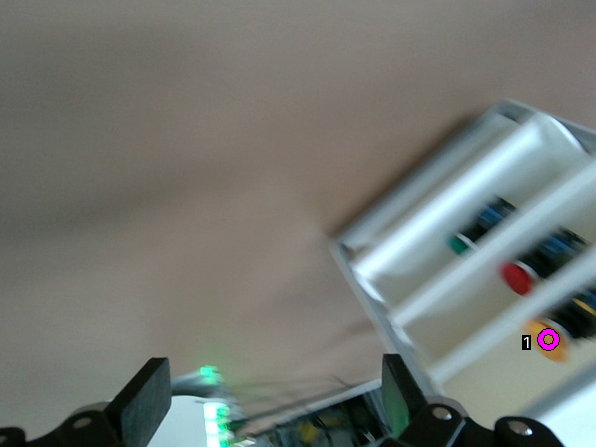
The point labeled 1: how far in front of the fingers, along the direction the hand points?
13.2 centimeters
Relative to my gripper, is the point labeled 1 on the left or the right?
right
